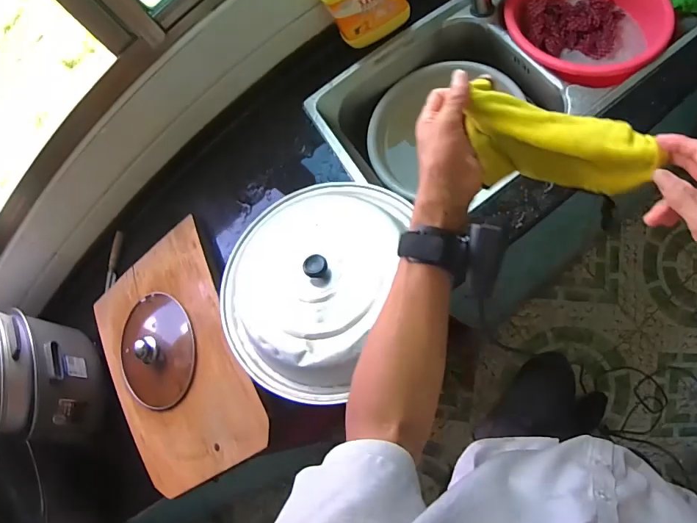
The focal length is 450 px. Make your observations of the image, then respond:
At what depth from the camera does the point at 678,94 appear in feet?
2.02

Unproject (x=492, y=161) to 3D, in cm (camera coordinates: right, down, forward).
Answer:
(15.0, -10.6, 44.9)

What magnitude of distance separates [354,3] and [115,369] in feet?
2.86

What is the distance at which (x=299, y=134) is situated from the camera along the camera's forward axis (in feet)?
2.86

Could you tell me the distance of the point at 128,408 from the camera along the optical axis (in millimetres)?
826

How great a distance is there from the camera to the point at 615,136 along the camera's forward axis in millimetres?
361

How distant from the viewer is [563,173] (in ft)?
1.41

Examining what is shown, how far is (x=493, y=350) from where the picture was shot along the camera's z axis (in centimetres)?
136.4

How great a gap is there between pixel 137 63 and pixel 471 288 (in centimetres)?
73.2

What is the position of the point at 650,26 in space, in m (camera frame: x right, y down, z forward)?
(0.564, -0.457, 0.637)

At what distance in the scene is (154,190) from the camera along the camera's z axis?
916 mm

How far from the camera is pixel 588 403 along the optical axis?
1.16m

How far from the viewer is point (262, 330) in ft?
2.00

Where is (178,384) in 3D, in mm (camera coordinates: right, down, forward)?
(-329, 231, 788)
